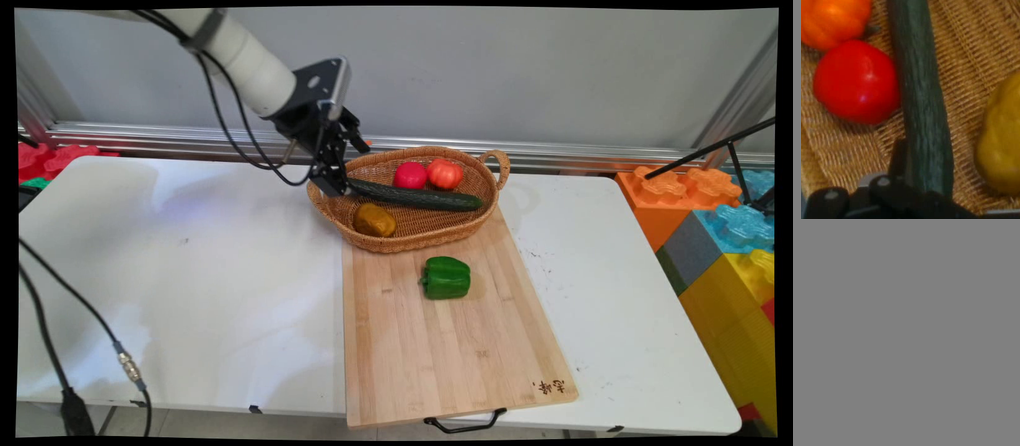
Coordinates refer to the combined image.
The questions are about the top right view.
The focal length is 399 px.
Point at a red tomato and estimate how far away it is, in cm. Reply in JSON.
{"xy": [856, 82], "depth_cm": 32.8}
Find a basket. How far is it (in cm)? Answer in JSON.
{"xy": [1010, 1], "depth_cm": 35.7}
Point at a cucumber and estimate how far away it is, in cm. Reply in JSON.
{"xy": [917, 73], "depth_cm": 32.6}
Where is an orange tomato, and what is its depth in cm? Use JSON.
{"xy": [832, 7], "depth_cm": 34.7}
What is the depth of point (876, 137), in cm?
37.7
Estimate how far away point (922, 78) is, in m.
0.33
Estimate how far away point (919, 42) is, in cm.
33.5
